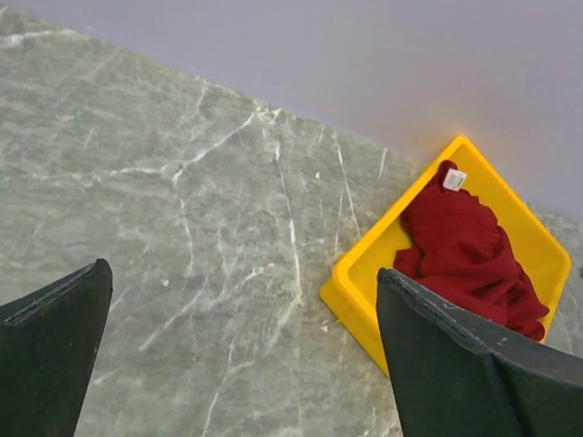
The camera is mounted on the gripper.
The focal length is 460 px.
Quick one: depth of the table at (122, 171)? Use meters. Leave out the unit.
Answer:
0.452
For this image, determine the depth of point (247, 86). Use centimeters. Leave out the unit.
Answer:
59.1
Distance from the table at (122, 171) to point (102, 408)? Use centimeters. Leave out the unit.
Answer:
22.1
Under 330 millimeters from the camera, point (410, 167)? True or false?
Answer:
false
